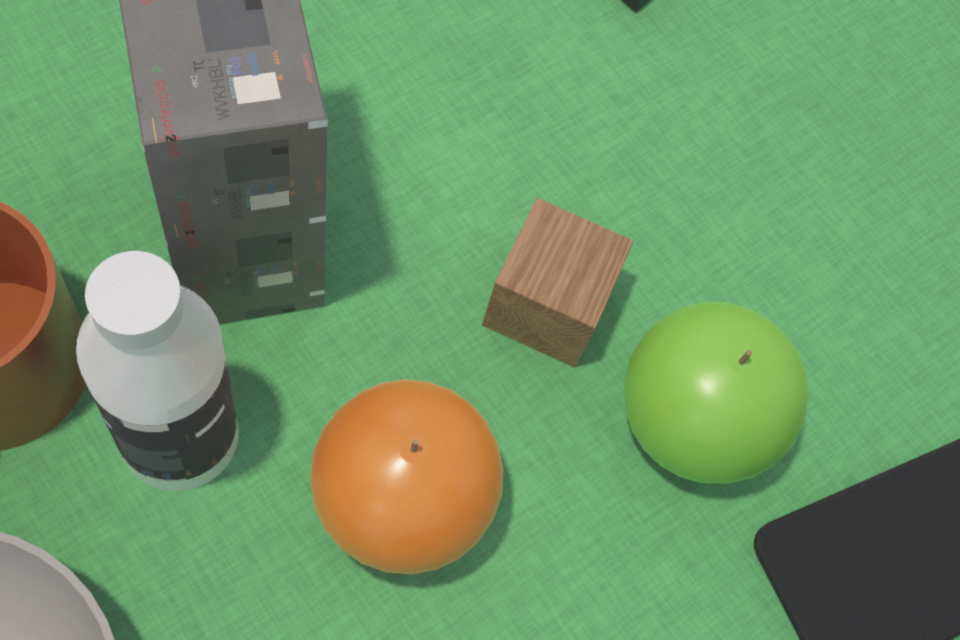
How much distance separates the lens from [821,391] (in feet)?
1.904

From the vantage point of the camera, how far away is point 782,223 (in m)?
0.615

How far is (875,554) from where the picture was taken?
0.543 meters

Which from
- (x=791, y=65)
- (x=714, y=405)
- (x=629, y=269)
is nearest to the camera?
(x=714, y=405)

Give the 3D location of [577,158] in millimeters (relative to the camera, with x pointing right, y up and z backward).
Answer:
(49, 81, -615)

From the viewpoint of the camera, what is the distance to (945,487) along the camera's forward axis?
1.836 ft

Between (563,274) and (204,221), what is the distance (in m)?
0.158

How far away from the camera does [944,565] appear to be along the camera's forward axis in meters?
0.545

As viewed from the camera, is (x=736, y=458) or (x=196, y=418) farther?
(x=736, y=458)

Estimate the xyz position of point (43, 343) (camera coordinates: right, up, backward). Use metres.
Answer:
(-0.168, -0.009, -0.470)

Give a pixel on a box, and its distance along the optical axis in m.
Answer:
[234,148], 0.424 m

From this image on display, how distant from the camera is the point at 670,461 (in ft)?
1.695

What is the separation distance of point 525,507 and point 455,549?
67 mm

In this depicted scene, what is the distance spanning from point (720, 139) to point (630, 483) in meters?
0.193

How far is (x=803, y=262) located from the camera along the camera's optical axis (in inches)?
23.91

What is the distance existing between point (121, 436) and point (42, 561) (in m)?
0.055

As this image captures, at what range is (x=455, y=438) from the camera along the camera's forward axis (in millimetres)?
475

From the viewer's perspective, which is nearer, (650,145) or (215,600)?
(215,600)
